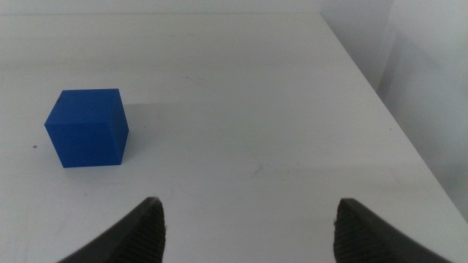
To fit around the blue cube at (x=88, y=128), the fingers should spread 7.2 centimetres.
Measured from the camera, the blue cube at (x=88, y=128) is 27.5 centimetres away.
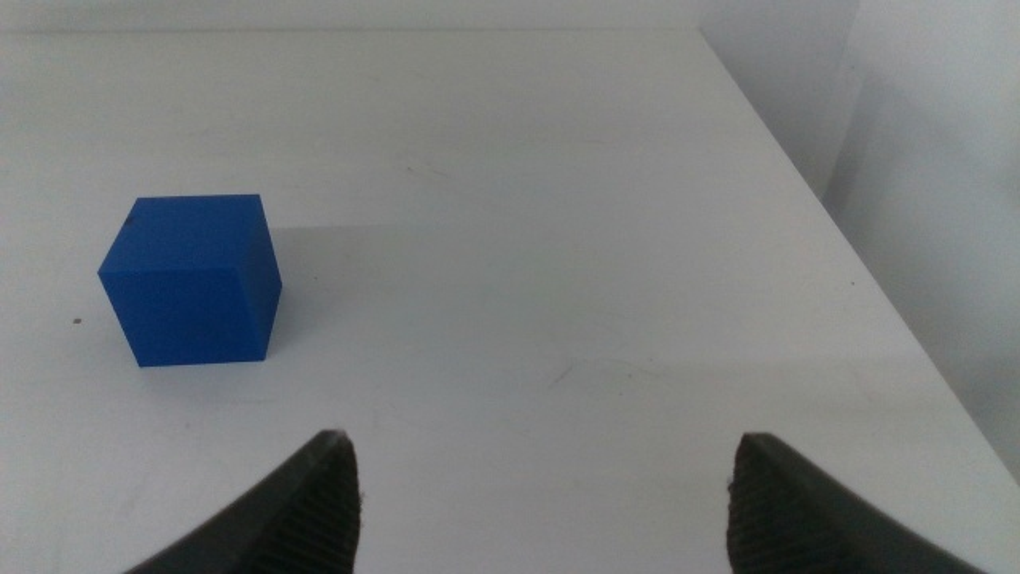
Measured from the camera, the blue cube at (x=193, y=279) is 27.4 centimetres away.
